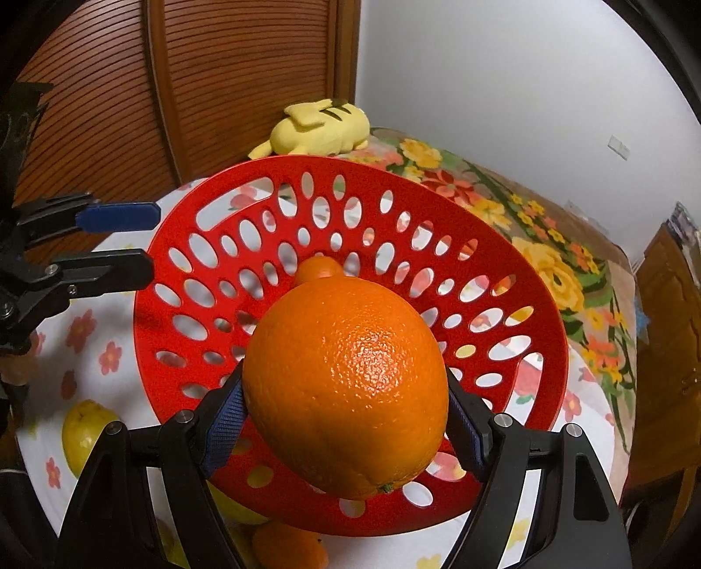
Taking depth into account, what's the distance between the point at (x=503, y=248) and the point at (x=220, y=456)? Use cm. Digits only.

19.6

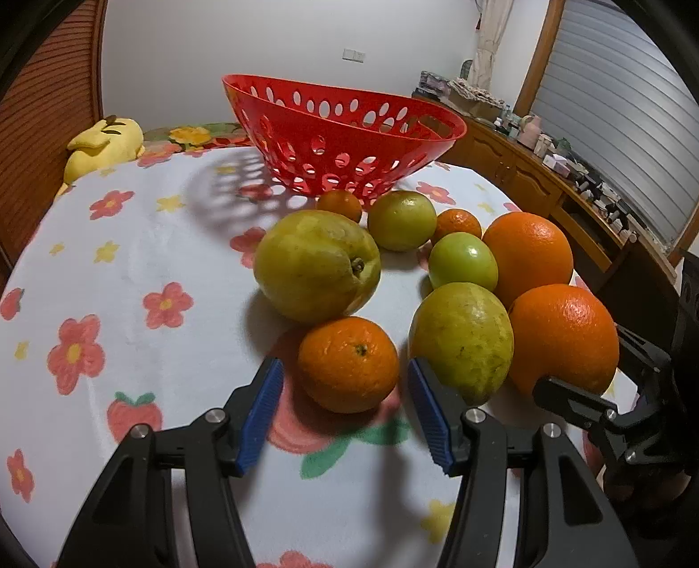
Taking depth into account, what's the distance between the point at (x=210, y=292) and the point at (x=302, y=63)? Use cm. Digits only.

210.2

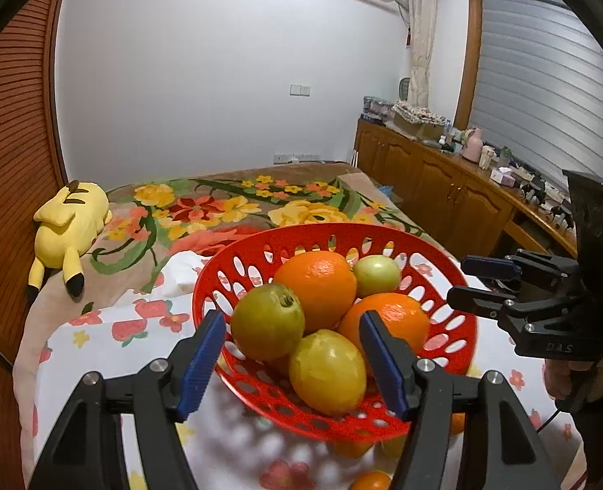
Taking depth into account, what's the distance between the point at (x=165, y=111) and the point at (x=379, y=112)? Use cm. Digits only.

168.7

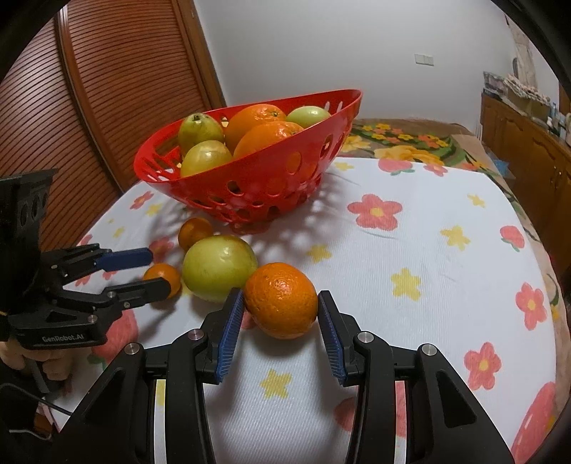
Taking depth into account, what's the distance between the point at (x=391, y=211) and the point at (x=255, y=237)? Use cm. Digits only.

13.5

